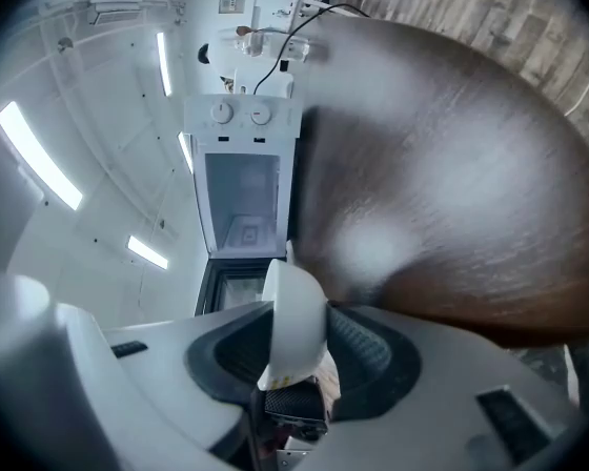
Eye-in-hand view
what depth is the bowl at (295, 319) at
approx. 9.2 cm
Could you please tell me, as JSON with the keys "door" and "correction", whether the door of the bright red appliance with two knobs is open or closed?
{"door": "open", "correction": "The appliance with two knobs is white, not bright red."}
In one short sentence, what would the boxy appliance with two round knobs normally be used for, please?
It is normally used for heating food.
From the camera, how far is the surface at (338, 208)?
approx. 17.9 cm
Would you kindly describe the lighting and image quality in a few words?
Brightly lit, slightly soft, with strong fisheye distortion.
